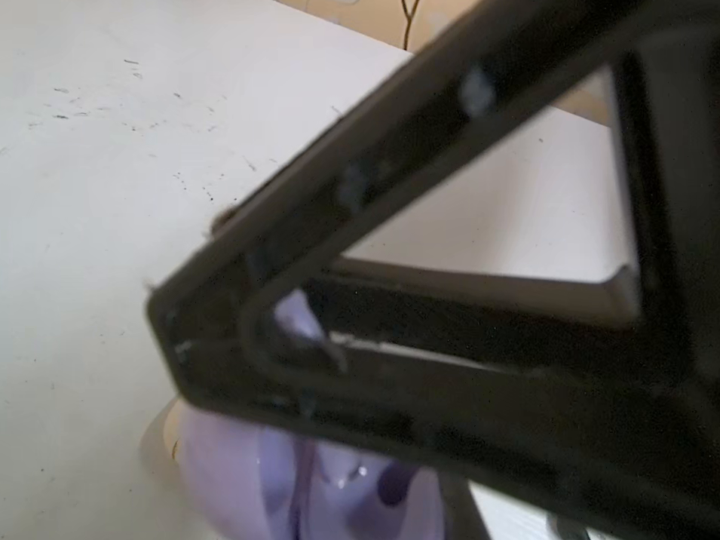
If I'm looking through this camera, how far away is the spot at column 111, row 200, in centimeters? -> 34.2cm
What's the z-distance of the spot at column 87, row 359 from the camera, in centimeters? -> 27.0cm
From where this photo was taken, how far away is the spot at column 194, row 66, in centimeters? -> 46.5cm
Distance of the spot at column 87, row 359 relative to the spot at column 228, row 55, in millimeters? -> 328mm
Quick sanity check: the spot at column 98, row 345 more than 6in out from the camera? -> yes
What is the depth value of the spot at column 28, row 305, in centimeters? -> 28.3cm
